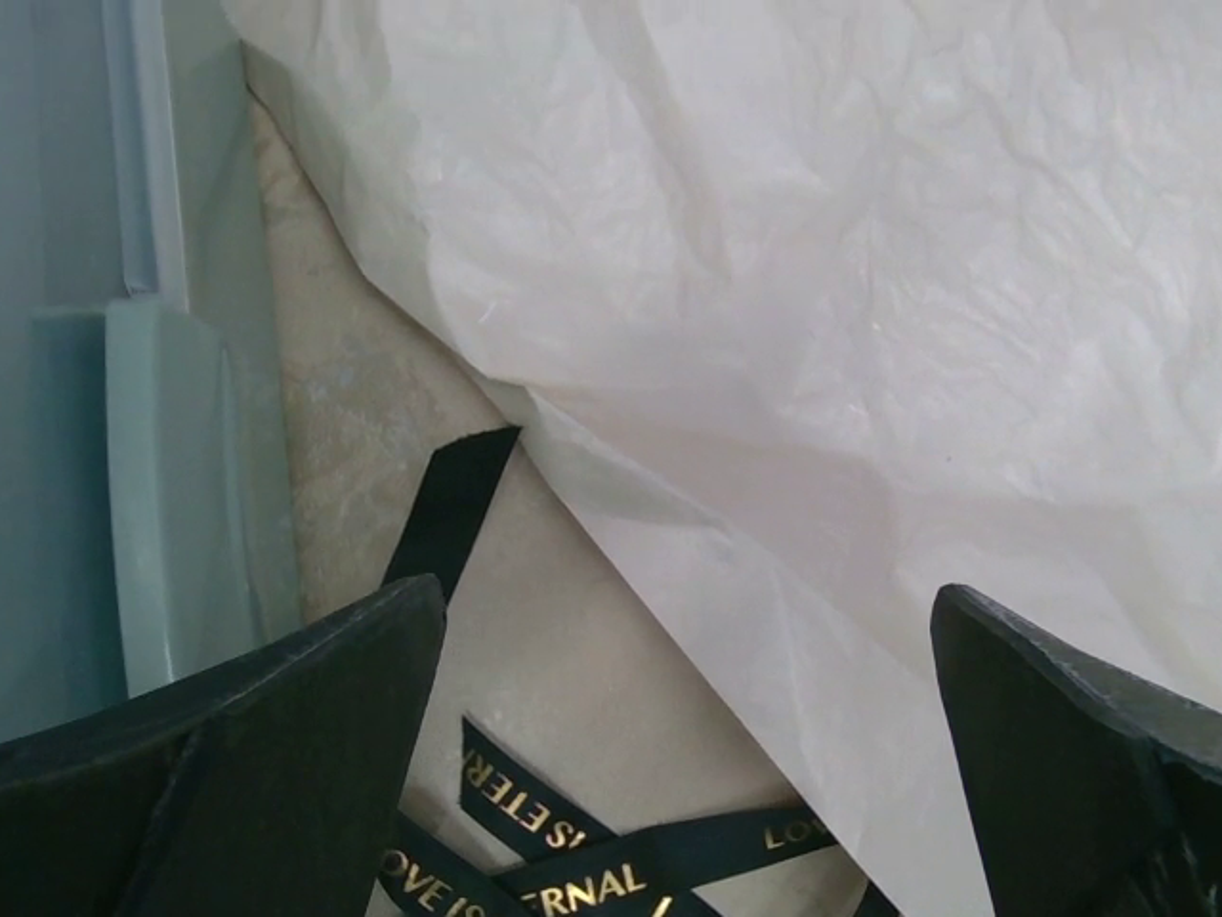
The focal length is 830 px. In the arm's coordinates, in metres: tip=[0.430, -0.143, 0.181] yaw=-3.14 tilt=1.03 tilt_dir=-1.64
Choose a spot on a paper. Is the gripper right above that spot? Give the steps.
Paper: at (993, 295)
Where the gripper would land: (655, 607)
Offset right in the image ≈ 0.143 m
Offset up in the image ≈ 0.134 m
Image right, in the arm's axes = (cos(yaw), sin(yaw)) = (cos(-3.14), sin(-3.14)) = (-1.000, -0.002)
Image up, in the arm's axes = (-sin(yaw), cos(yaw)) = (0.002, -1.000)
Move = offset right * image right + offset up * image up = 0.143 * (-1.000, -0.002) + 0.134 * (0.002, -1.000) = (-0.143, -0.134) m
New position = tip + move = (0.430, -0.143) + (-0.143, -0.134) = (0.287, -0.277) m
Length of the move = sqrt((-0.143)^2 + (-0.134)^2) = 0.196 m
Lined up (within 0.02 m)? 0.196 >= 0.02, so no
